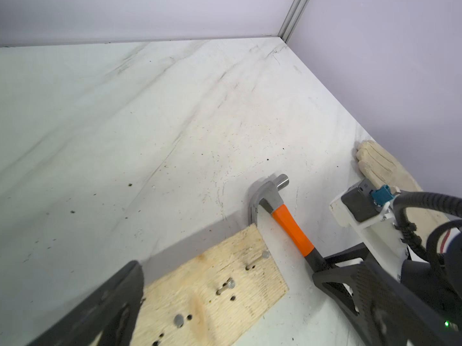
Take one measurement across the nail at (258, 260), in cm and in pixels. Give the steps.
Physical size ≈ 3.3 cm
Endpoints: (247, 270), (269, 251)
Apparent size = √((269 - 247)² + (270 - 251)²) = 29 px
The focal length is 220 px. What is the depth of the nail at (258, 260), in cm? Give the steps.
Depth = focal length × physical size / apparent size = 220 × 3.3 / 29 = 25.0 cm
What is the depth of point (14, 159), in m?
0.24
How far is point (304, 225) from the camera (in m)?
0.35
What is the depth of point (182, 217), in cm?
28.0
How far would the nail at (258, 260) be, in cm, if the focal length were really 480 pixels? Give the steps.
Depth = focal length × physical size / apparent size = 480 × 3.3 / 29 = 54.6 cm
